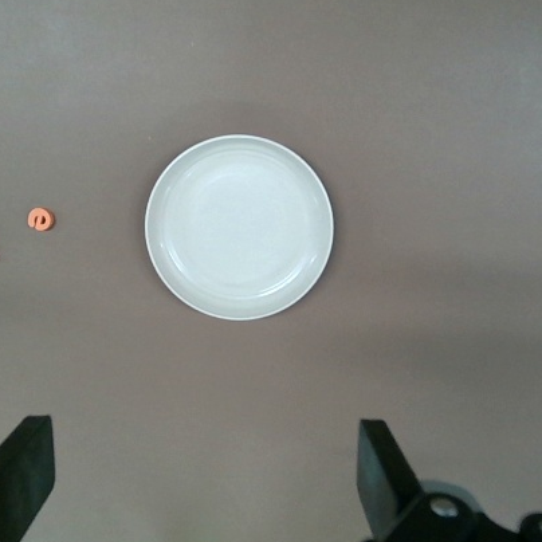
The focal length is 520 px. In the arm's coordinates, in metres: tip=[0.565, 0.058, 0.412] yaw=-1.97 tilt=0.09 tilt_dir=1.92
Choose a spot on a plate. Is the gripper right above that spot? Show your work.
Plate: pixel (239, 219)
Spot straight below the gripper: (256, 230)
Error right in the image ~ -0.018 m
Error up in the image ~ 0.012 m
Image right, in the arm's axes = (cos(yaw), sin(yaw)) = (cos(-1.97), sin(-1.97)) = (-0.389, -0.921)
Image up, in the arm's axes = (-sin(yaw), cos(yaw)) = (0.921, -0.389)
Move = error right * image right + error up * image up = -0.018 * (-0.389, -0.921) + 0.012 * (0.921, -0.389) = (0.018, 0.012) m
Goal = tip + move = (0.565, 0.058) + (0.018, 0.012) = (0.583, 0.070) m
Distance to move = sqrt(0.018**2 + 0.012**2) = 0.022 m
Lined up (within 0.02 m)? 0.022 >= 0.02, so no
